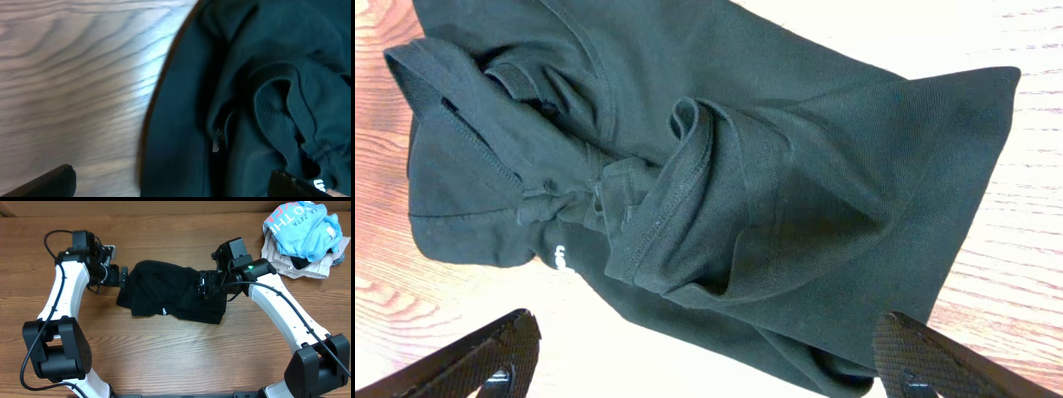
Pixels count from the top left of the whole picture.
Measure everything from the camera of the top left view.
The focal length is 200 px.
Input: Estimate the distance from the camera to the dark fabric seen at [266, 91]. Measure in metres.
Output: 0.174 m
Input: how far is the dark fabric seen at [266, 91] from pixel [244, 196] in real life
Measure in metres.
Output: 0.098 m
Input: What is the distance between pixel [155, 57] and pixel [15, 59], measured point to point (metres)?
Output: 0.109 m
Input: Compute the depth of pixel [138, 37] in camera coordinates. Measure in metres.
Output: 0.174 m
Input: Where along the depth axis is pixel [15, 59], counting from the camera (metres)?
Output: 0.156 m
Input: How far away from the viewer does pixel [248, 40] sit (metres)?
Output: 0.177 m
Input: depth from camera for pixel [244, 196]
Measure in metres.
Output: 0.184 m
